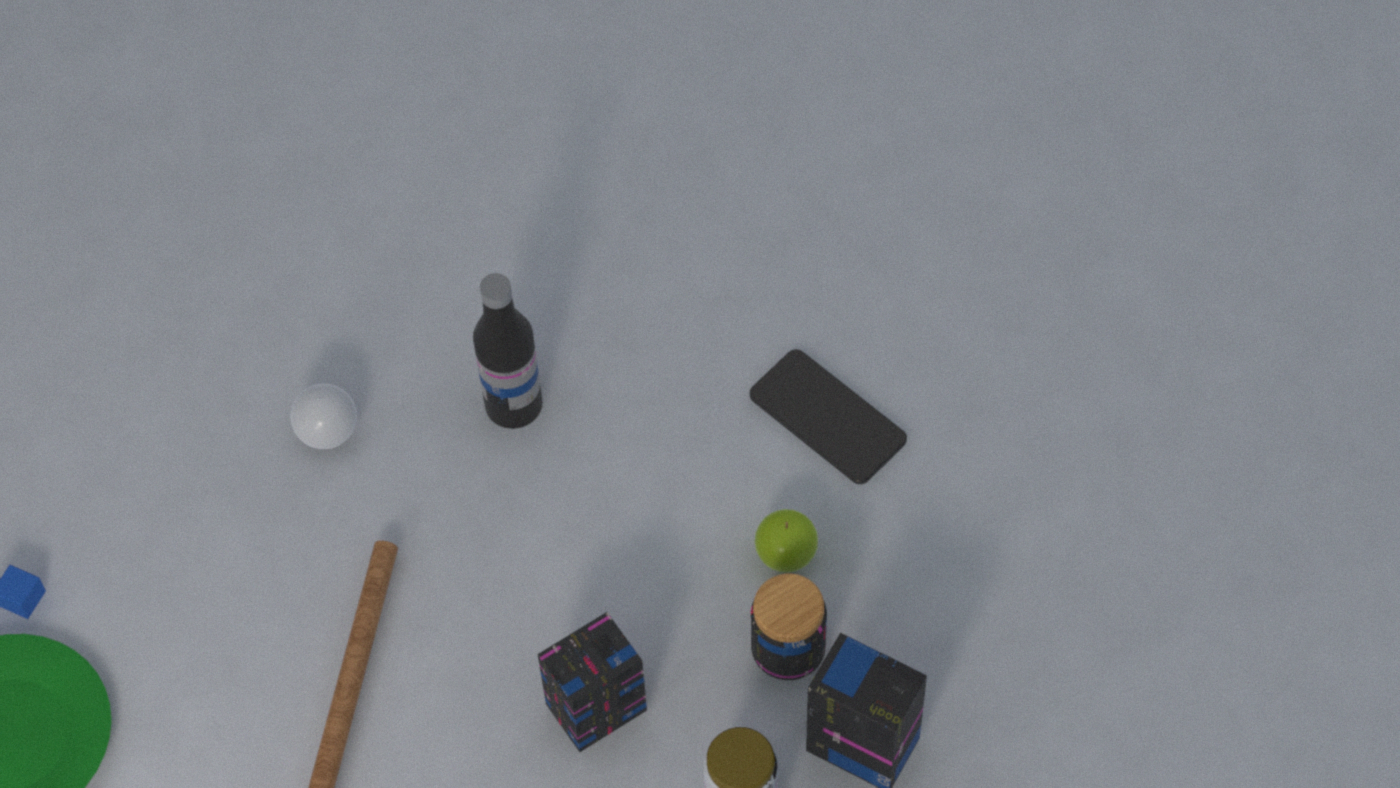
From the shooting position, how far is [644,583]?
2.886 meters

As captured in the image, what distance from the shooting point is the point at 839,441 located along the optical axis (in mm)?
2950

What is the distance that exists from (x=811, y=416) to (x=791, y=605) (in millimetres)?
274

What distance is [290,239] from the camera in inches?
121.79

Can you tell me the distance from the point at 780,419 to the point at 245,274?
59.4 cm

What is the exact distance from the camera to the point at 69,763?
2794mm

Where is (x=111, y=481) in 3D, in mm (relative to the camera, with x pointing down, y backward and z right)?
(89, -2955, -600)

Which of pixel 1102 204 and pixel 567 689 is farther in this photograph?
pixel 1102 204

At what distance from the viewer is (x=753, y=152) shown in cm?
313.6

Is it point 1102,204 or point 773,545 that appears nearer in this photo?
point 773,545

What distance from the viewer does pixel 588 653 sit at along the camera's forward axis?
8.915ft

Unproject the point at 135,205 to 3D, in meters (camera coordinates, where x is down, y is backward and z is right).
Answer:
(-0.203, -3.119, -0.607)

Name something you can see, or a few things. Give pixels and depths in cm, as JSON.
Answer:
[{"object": "phone", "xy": [828, 416], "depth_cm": 296.5}, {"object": "jar", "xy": [740, 760], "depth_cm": 266.8}]

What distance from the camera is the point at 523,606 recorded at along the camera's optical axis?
113.23 inches

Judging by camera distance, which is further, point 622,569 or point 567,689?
point 622,569

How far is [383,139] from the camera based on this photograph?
10.349 ft

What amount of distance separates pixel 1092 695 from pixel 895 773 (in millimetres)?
217

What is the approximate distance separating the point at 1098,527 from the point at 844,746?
0.372 meters
